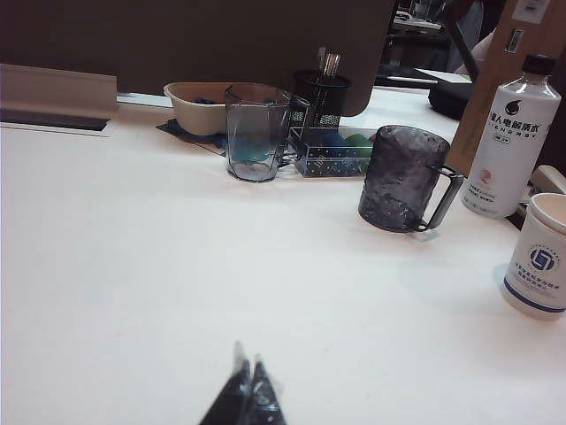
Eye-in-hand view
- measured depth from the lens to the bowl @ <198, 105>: 0.520 m
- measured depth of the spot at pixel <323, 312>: 0.314 m
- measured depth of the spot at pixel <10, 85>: 0.596 m
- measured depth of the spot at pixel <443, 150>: 0.399 m
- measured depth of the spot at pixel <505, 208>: 0.481 m
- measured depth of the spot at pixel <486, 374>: 0.284 m
